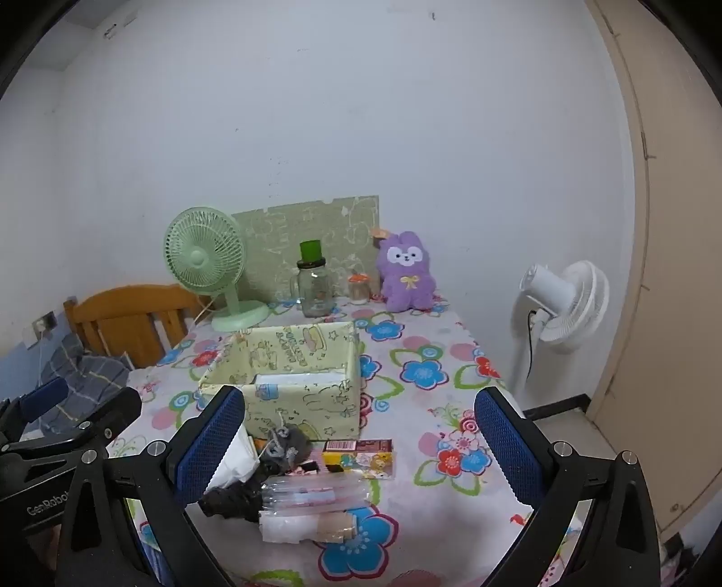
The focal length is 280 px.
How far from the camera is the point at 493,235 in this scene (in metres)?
0.752

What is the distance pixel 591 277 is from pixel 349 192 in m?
0.711

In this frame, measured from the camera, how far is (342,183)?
2.303ft

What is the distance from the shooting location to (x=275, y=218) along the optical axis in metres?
0.736

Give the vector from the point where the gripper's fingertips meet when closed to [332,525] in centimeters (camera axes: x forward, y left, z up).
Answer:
(7.2, 2.6, -16.4)

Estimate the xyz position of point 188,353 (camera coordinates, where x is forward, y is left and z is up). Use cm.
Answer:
(56.3, 40.2, -10.3)

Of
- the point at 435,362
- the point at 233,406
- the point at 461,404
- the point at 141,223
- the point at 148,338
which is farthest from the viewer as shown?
the point at 148,338

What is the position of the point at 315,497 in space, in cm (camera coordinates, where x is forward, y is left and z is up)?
(22.1, 4.2, -18.1)

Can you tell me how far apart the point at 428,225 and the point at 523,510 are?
2.332 feet

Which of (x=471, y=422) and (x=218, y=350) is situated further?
(x=218, y=350)

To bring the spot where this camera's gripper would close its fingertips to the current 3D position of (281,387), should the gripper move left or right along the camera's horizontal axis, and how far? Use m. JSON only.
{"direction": "left", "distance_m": 0.086}

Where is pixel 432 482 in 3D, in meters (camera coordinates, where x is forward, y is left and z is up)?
(0.255, -0.080, -0.190)

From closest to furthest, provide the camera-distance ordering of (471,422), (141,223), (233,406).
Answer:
(233,406) → (471,422) → (141,223)

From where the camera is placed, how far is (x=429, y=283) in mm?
675

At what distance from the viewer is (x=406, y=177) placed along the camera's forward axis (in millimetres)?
694

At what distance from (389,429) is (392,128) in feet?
2.358

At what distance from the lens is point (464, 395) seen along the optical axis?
0.383 m

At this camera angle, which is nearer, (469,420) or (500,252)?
(469,420)

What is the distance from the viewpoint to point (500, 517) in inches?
7.69

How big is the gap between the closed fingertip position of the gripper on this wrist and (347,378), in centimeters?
17.0

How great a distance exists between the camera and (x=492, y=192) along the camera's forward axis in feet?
2.301

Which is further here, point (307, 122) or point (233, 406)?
point (307, 122)

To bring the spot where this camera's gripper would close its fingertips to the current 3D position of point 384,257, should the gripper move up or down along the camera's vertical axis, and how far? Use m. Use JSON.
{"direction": "up", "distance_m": 0.170}

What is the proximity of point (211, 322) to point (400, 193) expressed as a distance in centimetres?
64.6

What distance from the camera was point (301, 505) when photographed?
8.37 inches

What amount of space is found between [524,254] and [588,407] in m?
0.978
